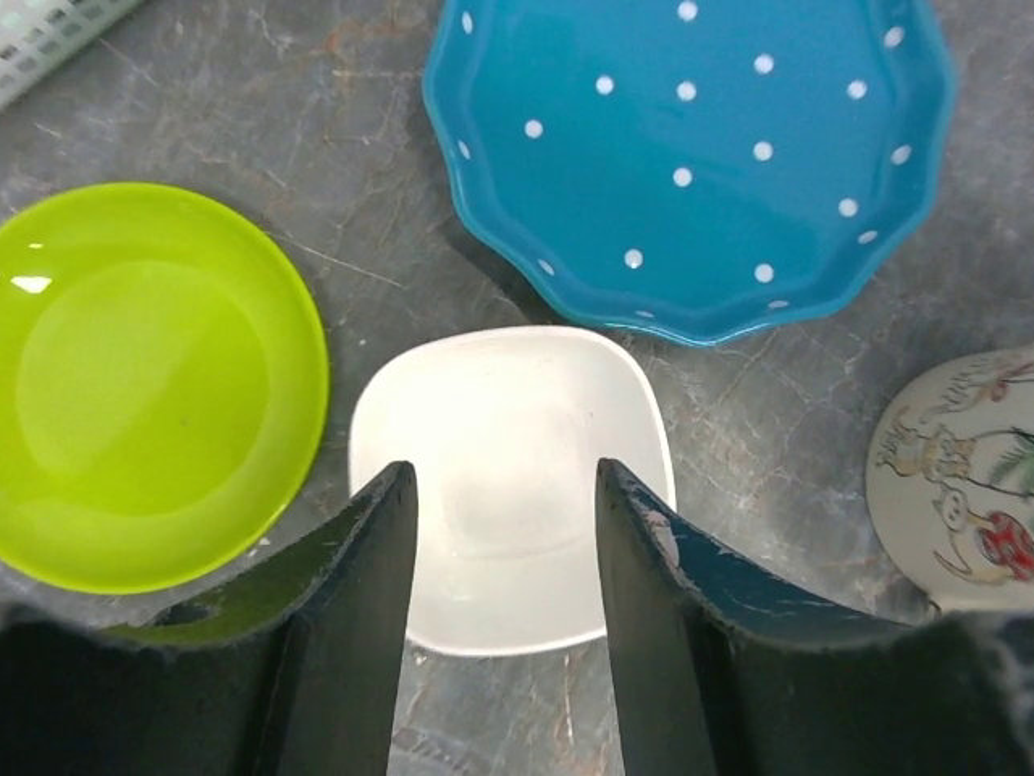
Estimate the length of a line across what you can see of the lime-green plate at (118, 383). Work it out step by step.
True size ~ 14.9 cm
Edge pixels: (29, 572), (214, 202)
Apparent size = sqrt((214 - 29)**2 + (572 - 202)**2) = 414 px
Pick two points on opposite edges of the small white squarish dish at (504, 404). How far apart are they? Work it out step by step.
True size ~ 10.5 cm
Edge pixels: (485, 332), (543, 650)
Apparent size = sqrt((543 - 485)**2 + (650 - 332)**2) = 323 px
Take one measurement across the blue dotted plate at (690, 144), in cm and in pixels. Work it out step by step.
True size ~ 18.1 cm
Edge pixels: (449, 172), (937, 172)
Apparent size = 937 - 449 = 488 px
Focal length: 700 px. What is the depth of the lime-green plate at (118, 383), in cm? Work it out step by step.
Depth = focal length * true size / apparent size = 700 * 14.9 / 414 = 25.2 cm
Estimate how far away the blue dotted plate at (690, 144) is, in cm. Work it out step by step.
Depth = focal length * true size / apparent size = 700 * 18.1 / 488 = 26.0 cm
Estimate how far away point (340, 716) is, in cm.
8.2
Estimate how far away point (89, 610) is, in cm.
26.6
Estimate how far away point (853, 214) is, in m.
0.270
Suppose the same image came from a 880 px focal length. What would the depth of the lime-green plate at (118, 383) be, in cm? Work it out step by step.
Depth = focal length * true size / apparent size = 880 * 14.9 / 414 = 31.7 cm
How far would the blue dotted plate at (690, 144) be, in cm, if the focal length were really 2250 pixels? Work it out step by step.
Depth = focal length * true size / apparent size = 2250 * 18.1 / 488 = 83.5 cm
